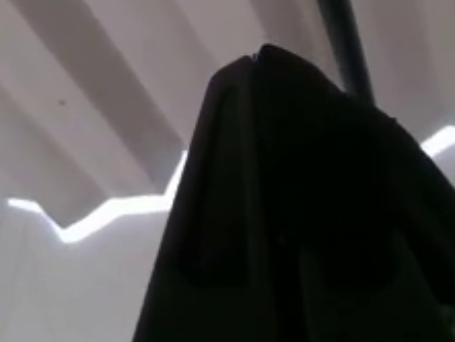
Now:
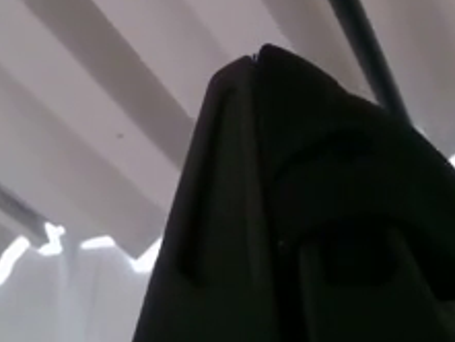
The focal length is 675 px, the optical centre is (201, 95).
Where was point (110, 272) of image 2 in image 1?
[38, 234]
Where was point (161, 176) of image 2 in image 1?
[104, 148]
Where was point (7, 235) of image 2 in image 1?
out of view
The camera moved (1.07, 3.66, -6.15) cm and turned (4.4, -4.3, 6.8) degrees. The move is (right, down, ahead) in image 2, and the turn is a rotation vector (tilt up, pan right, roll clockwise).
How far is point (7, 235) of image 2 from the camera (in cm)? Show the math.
Match in image 1: out of view, so can't triangulate
Estimated depth ≈ 157.4 cm
